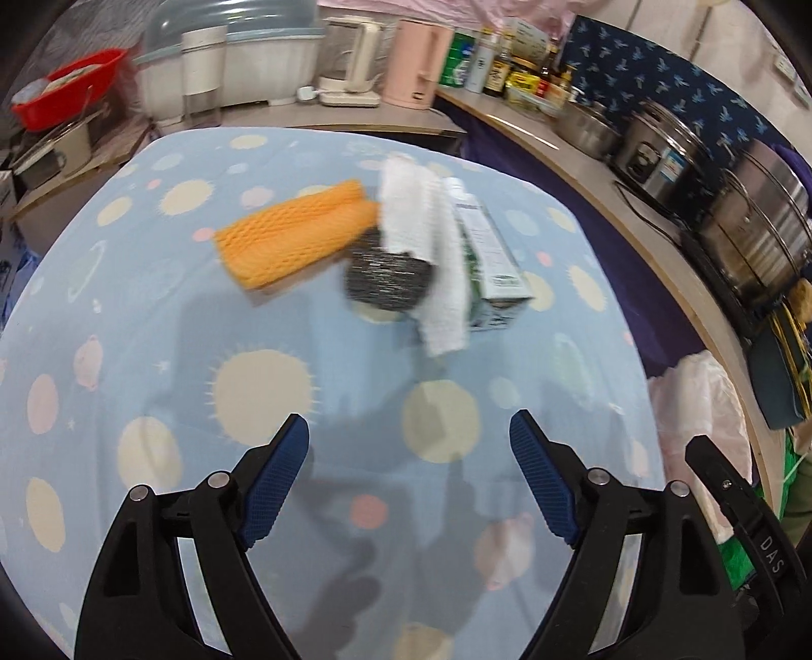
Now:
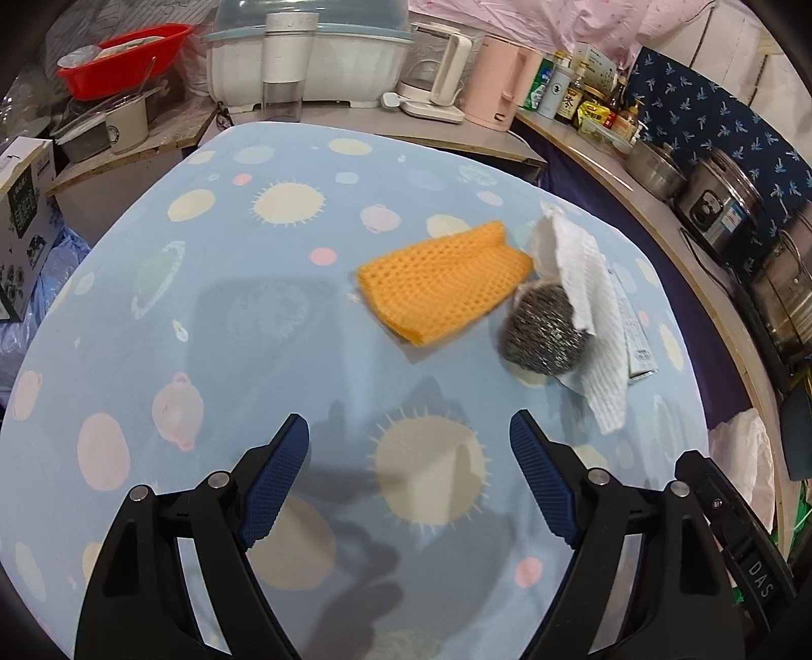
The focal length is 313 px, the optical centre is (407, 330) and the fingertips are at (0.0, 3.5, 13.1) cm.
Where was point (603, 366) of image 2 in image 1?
[437, 291]
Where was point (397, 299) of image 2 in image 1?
[242, 256]
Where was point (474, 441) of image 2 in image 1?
[304, 372]
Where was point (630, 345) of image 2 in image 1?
[485, 271]
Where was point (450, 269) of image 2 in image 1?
[298, 226]
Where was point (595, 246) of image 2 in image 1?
[447, 184]
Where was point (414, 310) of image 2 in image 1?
[254, 262]
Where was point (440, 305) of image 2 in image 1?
[278, 254]
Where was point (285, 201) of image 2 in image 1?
[183, 196]
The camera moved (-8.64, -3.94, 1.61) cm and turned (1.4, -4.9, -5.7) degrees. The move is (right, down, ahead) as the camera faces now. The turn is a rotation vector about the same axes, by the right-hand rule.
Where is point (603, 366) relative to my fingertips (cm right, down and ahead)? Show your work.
Same point in image 1: (437, 291)
Lens distortion: too large to triangulate
Estimated depth: about 16.6 cm
Right of the camera: about 12.2 cm
Down from the camera: about 2.3 cm
From the fingertips = (right, down, depth) - fingertips = (12.2, 2.3, 16.6) - (0.0, 3.5, 13.1) = (12.2, -1.2, 3.5) cm
Between the fingers? no
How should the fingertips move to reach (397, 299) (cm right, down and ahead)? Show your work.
Same point in image 1: (242, 256)
Lens distortion: too large to triangulate
Estimated depth: about 18.6 cm
Right of the camera = (x - centre x) * depth / focal length = (397 - 407) * 18.6 / 313 = -0.6 cm
Down from the camera = (y - centre y) * depth / focal length = (299 - 330) * 18.6 / 313 = -1.8 cm
From the fingertips = (right, down, depth) - fingertips = (-0.6, -1.8, 18.6) - (0.0, 3.5, 13.1) = (-0.6, -5.3, 5.5) cm
Between the fingers? no
